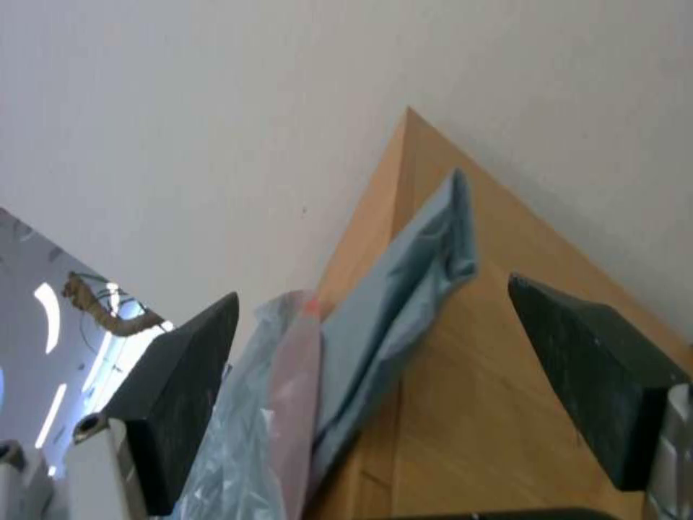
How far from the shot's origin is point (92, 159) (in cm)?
45.1

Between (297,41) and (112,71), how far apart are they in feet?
0.722

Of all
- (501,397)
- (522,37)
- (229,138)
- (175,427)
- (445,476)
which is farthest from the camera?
(229,138)

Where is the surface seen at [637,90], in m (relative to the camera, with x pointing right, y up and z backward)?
(0.263, 0.117, -0.317)

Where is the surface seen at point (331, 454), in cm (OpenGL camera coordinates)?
(-0.5, -4.9, -12.0)

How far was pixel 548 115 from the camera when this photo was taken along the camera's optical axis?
13.25 inches

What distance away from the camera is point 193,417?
9.4 centimetres

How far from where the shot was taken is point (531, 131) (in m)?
0.345

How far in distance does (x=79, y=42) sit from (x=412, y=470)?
0.476m

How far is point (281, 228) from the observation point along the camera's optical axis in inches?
17.33

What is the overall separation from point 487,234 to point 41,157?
0.557 metres

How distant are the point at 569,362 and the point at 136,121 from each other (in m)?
0.467

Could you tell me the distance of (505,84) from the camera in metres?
0.331

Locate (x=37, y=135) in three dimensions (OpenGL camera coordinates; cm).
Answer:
(-39.9, 12.3, -45.1)

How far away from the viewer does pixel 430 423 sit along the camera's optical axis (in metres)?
0.137

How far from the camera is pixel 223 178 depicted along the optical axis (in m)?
0.425

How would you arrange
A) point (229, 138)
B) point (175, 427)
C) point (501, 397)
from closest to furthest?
point (175, 427) → point (501, 397) → point (229, 138)

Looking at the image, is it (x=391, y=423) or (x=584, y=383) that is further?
(x=391, y=423)

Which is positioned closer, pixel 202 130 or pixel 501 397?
pixel 501 397

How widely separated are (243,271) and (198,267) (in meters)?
0.069

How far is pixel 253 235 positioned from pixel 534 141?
329 millimetres

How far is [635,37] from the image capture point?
300mm

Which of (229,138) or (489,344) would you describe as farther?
(229,138)
